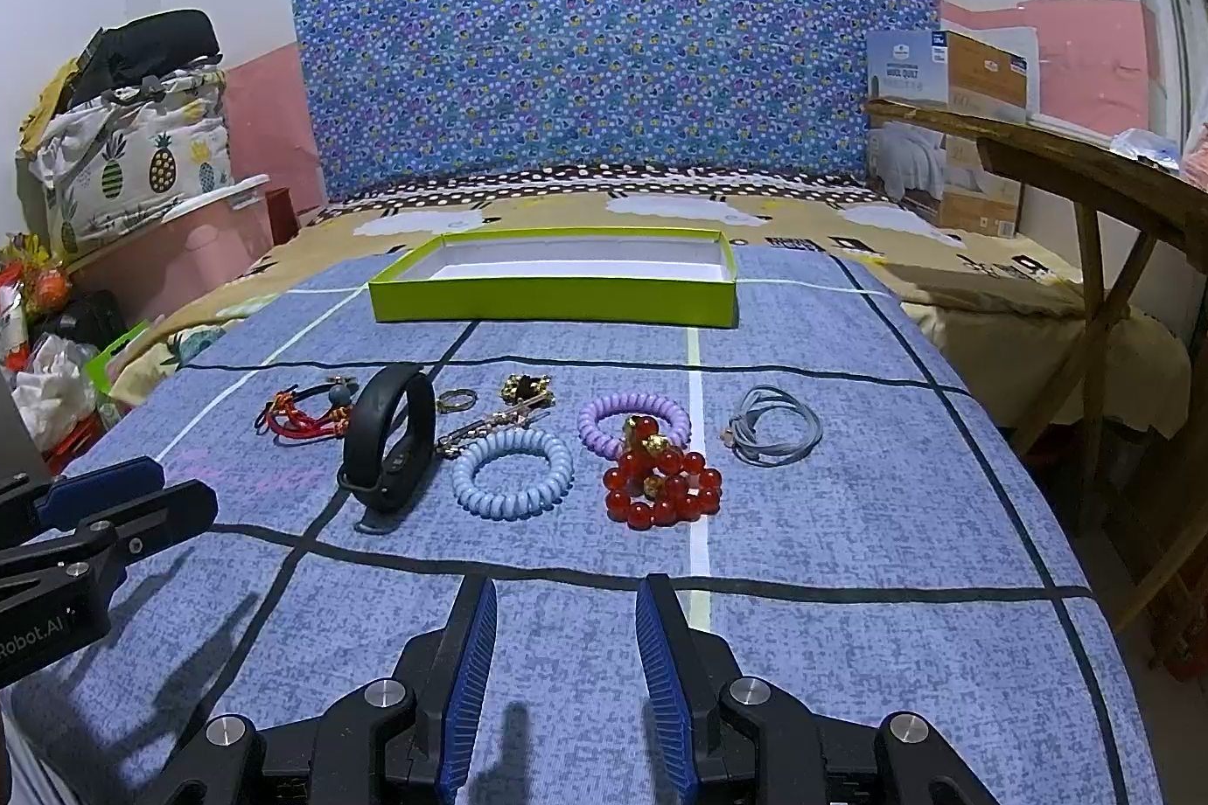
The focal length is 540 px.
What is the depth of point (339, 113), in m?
1.308
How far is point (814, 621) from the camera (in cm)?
16.2
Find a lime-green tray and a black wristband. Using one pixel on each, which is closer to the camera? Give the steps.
Lime-green tray: at (665, 285), depth ≈ 34.6 cm
Black wristband: at (383, 478), depth ≈ 21.5 cm
Comparison: 21.5 < 34.6
Closer to the camera: black wristband
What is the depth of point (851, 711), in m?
0.132
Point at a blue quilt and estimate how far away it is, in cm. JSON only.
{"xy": [898, 569], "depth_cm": 17.4}
